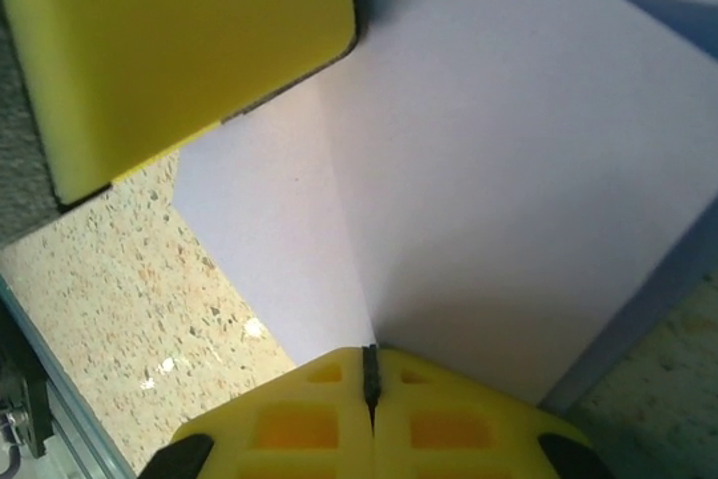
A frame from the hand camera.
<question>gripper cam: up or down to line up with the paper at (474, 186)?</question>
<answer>Up</answer>
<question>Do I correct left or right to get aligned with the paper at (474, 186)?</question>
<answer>Right</answer>
